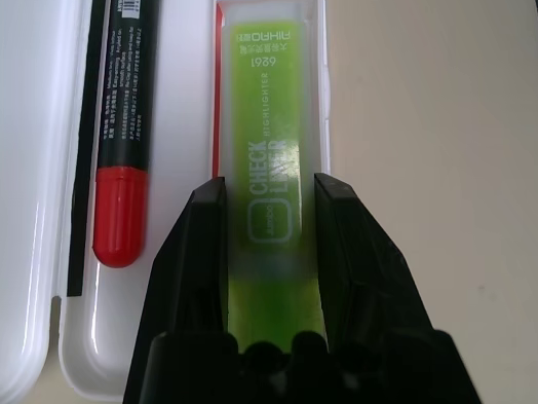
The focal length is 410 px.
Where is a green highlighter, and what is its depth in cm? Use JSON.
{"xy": [266, 163], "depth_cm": 11.7}
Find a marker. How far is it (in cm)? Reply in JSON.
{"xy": [120, 202], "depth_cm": 13.7}
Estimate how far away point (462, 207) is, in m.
0.134
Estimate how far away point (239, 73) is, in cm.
13.3
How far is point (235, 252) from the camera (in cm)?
11.2
